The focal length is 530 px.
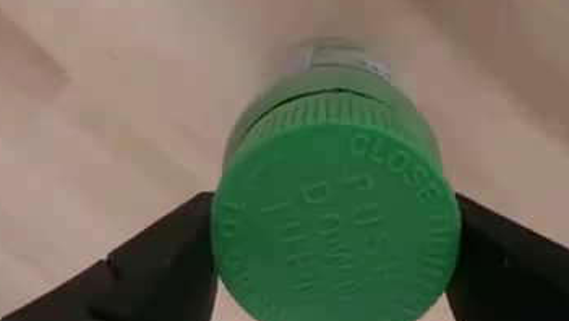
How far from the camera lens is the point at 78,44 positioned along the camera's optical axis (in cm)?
20.1

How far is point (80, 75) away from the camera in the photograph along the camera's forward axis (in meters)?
0.207

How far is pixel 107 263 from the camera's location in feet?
0.245

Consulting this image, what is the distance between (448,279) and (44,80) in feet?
0.578

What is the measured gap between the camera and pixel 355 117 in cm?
8.9

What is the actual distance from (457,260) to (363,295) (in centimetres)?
1.8

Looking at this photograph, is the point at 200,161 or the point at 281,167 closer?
the point at 281,167

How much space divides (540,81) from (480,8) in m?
0.040

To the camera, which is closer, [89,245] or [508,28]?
[508,28]

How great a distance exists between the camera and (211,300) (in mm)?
100

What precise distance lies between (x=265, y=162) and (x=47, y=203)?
177 millimetres

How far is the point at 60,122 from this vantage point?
0.216 meters

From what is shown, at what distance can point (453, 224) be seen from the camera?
0.091 meters

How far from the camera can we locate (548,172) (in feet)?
0.739

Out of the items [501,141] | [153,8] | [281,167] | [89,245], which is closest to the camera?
[281,167]

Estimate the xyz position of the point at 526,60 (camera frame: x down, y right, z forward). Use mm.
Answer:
(-39, 95, 203)

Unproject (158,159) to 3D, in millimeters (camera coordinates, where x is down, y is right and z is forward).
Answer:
(-1, -53, 223)

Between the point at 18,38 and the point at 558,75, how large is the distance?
0.213 meters

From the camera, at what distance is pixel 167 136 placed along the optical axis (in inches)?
8.61

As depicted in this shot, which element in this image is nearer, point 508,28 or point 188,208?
point 188,208

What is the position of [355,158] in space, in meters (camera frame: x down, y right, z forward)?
(-0.001, 0.012, 0.089)

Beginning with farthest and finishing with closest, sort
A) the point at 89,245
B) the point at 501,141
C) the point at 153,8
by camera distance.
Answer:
the point at 89,245, the point at 501,141, the point at 153,8

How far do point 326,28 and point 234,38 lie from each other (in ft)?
0.117
